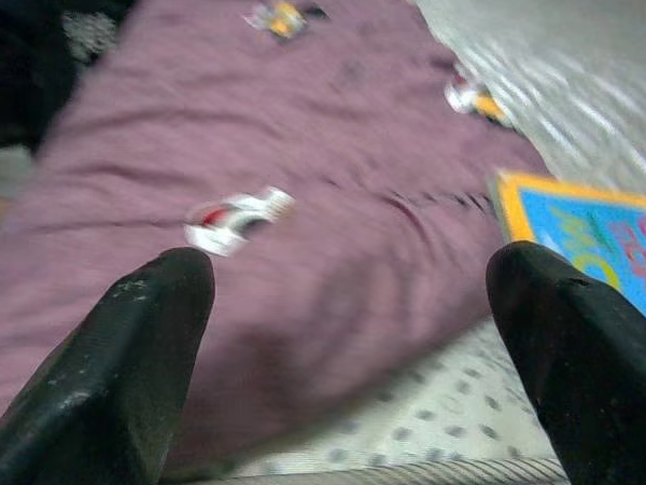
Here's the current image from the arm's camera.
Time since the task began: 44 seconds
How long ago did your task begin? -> 44 seconds ago
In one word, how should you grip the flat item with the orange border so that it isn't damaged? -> Gently
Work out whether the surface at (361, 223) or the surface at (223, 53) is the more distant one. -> The surface at (223, 53).
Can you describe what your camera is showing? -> Between two dark gripper fingers, I see a purple cloth with a few small white, red and yellow items on it, and a blue item with an orange border and colourful letters at the right.
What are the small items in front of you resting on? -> A wrinkled purple cloth
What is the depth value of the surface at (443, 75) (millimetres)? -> Roughly 523 mm.
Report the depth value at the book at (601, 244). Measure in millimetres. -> Roughly 297 mm.
